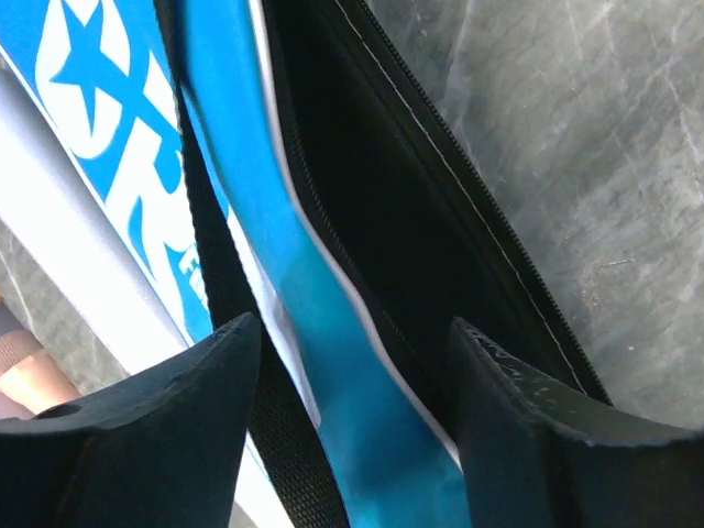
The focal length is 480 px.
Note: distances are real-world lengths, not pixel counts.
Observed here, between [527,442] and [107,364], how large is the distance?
0.406 meters

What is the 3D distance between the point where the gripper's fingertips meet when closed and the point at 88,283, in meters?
0.230

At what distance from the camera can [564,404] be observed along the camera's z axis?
0.079 meters

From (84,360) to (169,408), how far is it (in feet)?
1.243

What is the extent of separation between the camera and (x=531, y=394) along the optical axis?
0.275 feet

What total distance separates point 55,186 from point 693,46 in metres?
0.363

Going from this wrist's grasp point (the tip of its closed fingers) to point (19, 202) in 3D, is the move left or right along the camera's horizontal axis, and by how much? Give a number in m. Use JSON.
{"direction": "left", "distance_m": 0.209}

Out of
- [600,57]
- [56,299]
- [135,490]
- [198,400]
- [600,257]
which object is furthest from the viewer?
[56,299]

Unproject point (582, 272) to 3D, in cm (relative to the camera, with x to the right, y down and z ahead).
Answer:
(13.1, 0.5, 26.3)

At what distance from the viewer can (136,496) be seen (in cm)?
6.8

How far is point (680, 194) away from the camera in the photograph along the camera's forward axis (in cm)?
23.8

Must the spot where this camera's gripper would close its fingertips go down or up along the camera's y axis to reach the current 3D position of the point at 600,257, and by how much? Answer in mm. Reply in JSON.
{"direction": "up", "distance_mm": 22}

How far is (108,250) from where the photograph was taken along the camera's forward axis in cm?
30.1

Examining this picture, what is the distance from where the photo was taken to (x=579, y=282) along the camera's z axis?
0.869ft

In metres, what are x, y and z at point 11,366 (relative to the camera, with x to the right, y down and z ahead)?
(-0.277, 0.084, 0.394)

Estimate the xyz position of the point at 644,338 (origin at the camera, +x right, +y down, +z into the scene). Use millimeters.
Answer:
(166, 42, 261)

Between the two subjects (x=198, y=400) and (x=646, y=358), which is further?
(x=646, y=358)

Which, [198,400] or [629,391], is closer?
[198,400]

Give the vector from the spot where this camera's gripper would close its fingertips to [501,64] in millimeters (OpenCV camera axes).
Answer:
(80, -126, 102)

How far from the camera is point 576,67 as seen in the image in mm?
240

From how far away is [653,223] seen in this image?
9.67 inches

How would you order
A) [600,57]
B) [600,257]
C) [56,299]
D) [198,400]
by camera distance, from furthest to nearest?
[56,299] → [600,257] → [600,57] → [198,400]

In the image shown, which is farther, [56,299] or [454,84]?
[56,299]

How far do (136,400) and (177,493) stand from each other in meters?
0.017

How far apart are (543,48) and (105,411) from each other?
25.6 cm

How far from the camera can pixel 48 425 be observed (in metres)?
0.065

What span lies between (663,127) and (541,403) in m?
0.221
